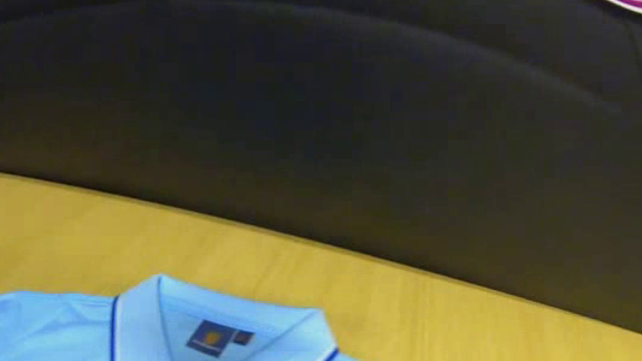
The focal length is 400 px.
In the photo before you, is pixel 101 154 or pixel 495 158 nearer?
pixel 495 158

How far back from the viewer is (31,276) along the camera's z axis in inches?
10.51

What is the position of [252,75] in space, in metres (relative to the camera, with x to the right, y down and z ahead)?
(-0.047, -0.091, 0.279)

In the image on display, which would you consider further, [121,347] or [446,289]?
[446,289]

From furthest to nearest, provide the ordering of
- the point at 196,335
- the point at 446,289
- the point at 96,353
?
the point at 446,289 → the point at 196,335 → the point at 96,353

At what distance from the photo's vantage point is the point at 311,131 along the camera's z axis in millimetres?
303

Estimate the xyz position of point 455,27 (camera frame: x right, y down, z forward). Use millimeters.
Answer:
(92, -119, 226)

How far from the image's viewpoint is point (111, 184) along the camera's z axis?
0.40m

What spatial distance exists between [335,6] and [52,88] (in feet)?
0.92

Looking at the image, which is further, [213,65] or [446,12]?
[213,65]

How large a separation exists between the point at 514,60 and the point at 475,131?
0.07 metres

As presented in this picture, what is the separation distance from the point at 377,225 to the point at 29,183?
457 millimetres

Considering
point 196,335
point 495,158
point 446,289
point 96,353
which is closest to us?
point 96,353

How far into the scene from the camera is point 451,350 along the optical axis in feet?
0.88

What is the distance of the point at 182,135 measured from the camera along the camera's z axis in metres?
0.33

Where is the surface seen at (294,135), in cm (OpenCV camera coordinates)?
(-2.0, -4.1, 30.8)

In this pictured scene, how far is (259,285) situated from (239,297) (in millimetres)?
29

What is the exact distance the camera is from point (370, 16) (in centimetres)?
23.4

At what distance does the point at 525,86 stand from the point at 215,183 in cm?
28.9

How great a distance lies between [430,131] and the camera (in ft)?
0.91

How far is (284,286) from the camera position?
31.2 centimetres

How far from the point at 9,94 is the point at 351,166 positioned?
0.37 m

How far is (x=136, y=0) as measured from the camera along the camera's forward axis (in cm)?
24.5
